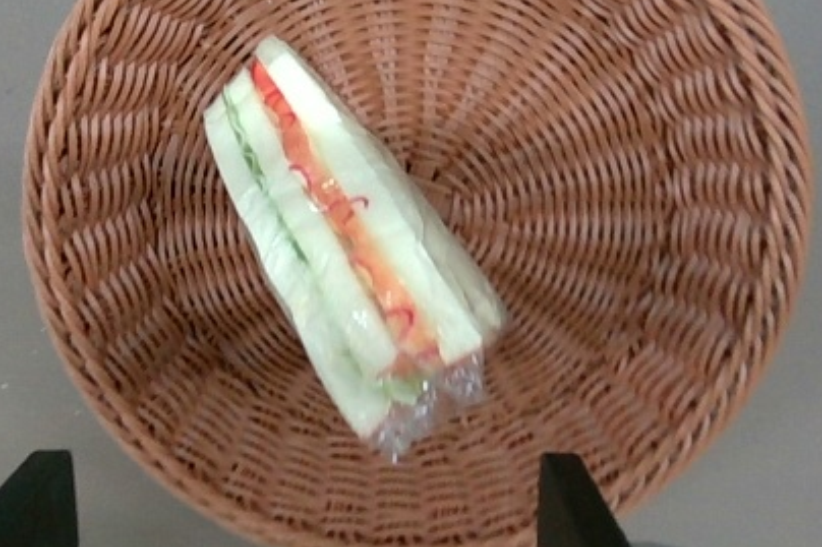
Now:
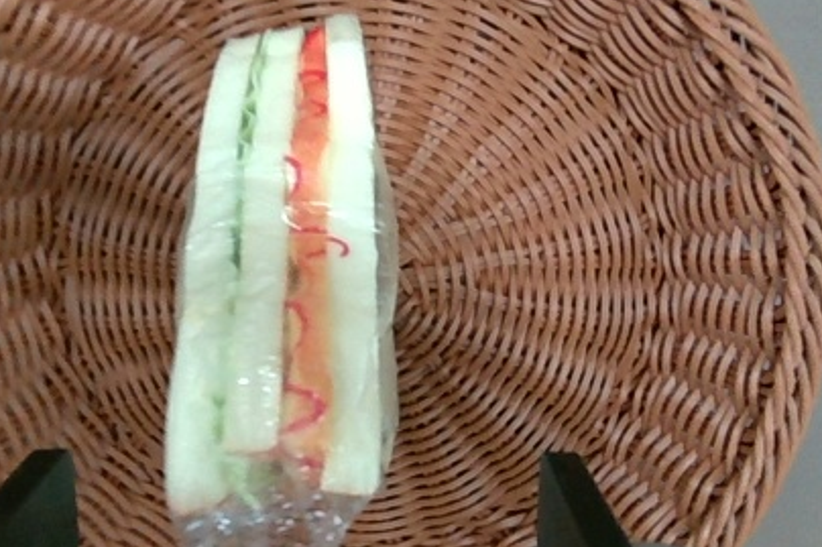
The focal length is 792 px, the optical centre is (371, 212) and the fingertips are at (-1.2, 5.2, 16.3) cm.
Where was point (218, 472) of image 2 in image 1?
[375, 396]
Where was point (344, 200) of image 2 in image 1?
[343, 168]
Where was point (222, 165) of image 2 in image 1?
[253, 201]
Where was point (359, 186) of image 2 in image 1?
[346, 152]
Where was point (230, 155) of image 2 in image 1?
[254, 191]
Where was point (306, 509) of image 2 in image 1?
[442, 380]
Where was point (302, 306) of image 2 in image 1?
[360, 258]
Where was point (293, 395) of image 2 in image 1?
[391, 317]
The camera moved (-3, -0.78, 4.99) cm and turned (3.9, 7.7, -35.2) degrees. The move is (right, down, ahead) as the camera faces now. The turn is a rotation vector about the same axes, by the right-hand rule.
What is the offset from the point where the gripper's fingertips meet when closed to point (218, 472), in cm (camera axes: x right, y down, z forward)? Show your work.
Match in image 1: (375, 396)
Lens distortion: small
Corrected for the turn = (375, 396) rotated by (-3.9, -7.7, 35.2) degrees = (146, 389)
Parallax in y = 389 - 472 = -83 px
Pixels from centre = 389 - 212 = 177 px
Depth = (focal length × move down - pixels from centre × move ahead) / parallax = (792 × (-0.78) - 177 × 4.99) / (-83) = (-617.76 - 883.23) / (-83) = -1500.99 / (-83) = 18.1 cm
Right of the camera = (x - centre x) × depth / focal length = (218 - 371) × 18.1 / 792 = -3.5 cm
Down from the camera = (y - centre y) × depth / focal length = (472 - 212) × 18.1 / 792 = 5.9 cm
From the fingertips = (right, down, depth) - fingertips = (-3.5, 5.9, 18.1) - (-1.2, 5.2, 16.3) = (-2.3, 0.7, 1.8) cm
Is that point where the fingertips would close? no
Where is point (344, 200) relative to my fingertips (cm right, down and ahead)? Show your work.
Match in image 1: (343, 168)
Lens distortion: small
Corrected for the turn = (343, 168) rotated by (-3.9, -7.7, 35.2) degrees = (257, 178)
Parallax in x = 257 - 344 = -87 px
Pixels from centre = 257 - 371 = -114 px
Depth = (focal length × move right - pixels from centre × move ahead) / parallax = (792 × (-3) - (-114) × 4.99) / (-87) = (-2376 - (-568.86)) / (-87) = -1807.14 / (-87) = 20.8 cm
Right of the camera = (x - centre x) × depth / focal length = (344 - 371) × 20.8 / 792 = -0.7 cm
Down from the camera = (y - centre y) × depth / focal length = (200 - 212) × 20.8 / 792 = -0.3 cm
From the fingertips = (right, down, depth) - fingertips = (-0.7, -0.3, 20.8) - (-1.2, 5.2, 16.3) = (0.5, -5.5, 4.5) cm
Is that point where the fingertips would close? no
